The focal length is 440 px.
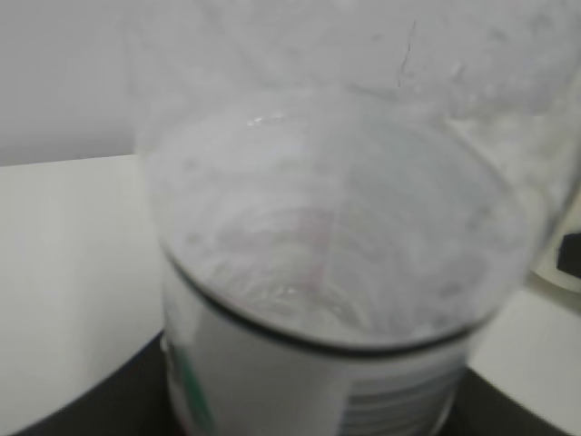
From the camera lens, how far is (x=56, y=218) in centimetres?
27.2

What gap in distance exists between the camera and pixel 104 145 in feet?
1.262

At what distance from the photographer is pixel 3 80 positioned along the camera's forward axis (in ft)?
1.091

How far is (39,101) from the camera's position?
0.348 metres

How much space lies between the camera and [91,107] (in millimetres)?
363

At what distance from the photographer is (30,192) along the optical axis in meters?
0.286
